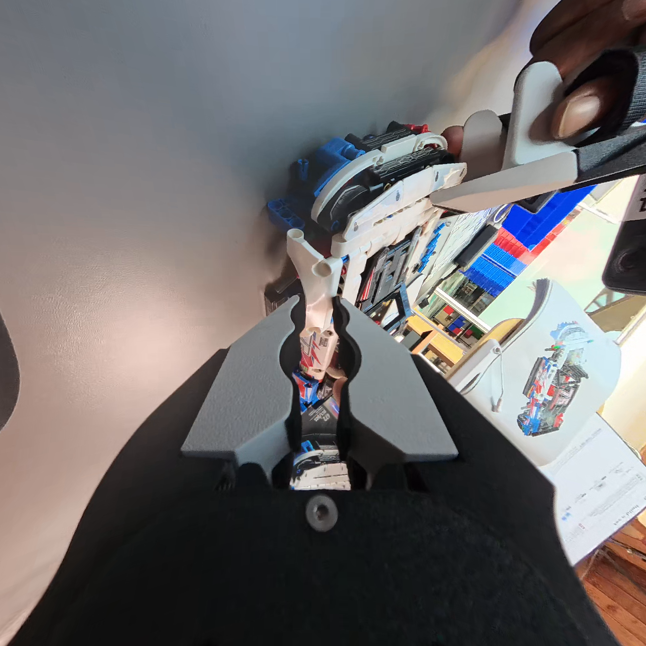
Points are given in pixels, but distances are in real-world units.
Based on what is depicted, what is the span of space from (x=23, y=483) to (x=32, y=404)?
6.6cm

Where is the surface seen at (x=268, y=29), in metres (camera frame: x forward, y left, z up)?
(0.084, 0.017, 0.091)

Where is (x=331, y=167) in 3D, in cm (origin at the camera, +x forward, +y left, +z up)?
(12.3, -0.4, 7.1)

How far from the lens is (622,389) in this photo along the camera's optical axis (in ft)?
11.125

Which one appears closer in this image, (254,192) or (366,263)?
(254,192)

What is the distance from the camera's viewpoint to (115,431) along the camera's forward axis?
167 mm

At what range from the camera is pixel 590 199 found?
2.884 m

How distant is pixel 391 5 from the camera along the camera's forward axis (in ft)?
0.346

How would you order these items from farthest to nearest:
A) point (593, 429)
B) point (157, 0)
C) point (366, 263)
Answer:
point (593, 429), point (366, 263), point (157, 0)

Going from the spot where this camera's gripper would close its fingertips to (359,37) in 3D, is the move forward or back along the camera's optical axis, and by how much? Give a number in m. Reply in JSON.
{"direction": "back", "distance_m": 0.047}

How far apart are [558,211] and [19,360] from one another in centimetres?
82.0

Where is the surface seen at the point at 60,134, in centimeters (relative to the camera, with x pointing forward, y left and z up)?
(6.8, 6.6, 4.8)

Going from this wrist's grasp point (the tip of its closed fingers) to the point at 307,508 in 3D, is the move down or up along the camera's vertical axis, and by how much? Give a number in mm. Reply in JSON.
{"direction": "down", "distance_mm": 49}

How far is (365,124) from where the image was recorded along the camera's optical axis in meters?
0.139

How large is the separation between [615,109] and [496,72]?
10.5 cm

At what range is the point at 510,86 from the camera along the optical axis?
0.223m

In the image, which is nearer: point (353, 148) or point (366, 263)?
point (353, 148)

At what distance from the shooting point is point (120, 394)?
148 mm

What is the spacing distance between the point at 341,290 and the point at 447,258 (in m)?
0.459

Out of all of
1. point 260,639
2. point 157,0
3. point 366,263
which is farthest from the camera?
point 366,263

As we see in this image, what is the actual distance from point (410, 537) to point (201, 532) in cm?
3.6

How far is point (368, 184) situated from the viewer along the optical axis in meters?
0.125

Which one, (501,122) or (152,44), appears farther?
(501,122)

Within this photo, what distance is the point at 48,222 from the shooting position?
0.258 ft

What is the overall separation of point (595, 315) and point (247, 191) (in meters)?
5.445

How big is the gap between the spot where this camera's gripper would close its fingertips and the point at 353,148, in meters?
0.072

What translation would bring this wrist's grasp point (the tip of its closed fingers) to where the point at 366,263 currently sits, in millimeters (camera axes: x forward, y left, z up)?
(2, -25, 19)
